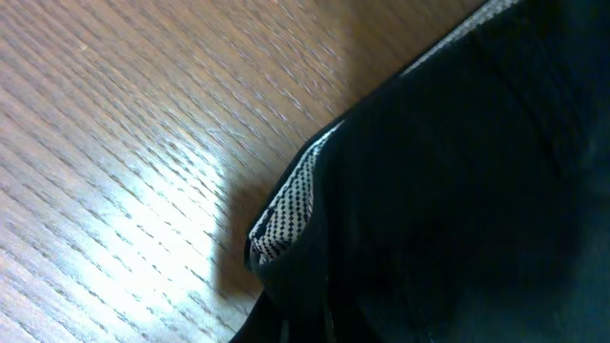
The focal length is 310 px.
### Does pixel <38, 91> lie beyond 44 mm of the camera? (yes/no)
Yes

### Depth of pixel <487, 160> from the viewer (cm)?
10.7 cm

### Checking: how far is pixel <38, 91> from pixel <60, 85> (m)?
0.006 m

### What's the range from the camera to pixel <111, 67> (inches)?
3.5 in

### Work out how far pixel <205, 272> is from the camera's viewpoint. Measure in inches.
3.9 in

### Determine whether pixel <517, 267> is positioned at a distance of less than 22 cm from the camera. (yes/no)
Yes

